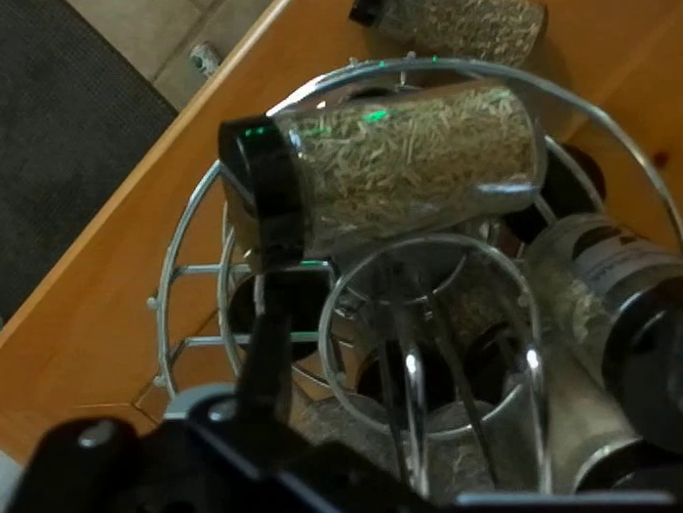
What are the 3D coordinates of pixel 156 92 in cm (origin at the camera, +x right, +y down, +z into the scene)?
(-31.8, -28.3, 123.5)

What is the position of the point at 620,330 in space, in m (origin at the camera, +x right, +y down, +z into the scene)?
(0.072, 0.019, 0.185)

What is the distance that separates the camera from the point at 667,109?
387 mm

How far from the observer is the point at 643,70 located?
0.381 metres

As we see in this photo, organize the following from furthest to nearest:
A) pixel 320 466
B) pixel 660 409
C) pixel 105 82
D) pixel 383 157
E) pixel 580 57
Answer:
pixel 105 82 > pixel 580 57 > pixel 383 157 > pixel 660 409 > pixel 320 466

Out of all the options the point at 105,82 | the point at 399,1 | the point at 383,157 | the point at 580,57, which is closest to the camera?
the point at 383,157

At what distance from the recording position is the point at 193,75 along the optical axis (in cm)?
122.7

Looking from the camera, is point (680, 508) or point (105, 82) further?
point (105, 82)

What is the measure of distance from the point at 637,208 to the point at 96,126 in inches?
41.55

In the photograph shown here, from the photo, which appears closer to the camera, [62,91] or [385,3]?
[385,3]

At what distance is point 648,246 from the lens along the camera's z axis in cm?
21.0

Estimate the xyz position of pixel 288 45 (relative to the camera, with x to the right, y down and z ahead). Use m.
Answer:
(-0.028, -0.110, 0.373)

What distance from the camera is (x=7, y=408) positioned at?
43.7 cm

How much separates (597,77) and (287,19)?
0.168 meters

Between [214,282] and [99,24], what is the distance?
95.3cm

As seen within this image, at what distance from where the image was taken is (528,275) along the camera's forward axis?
249mm

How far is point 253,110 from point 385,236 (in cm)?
19.6

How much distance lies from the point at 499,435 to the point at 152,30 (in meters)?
1.125

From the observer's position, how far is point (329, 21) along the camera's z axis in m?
0.370

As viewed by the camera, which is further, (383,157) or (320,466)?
(383,157)

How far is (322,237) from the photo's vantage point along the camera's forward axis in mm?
203

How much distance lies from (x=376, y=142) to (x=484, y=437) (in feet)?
0.352

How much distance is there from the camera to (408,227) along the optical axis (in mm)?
211
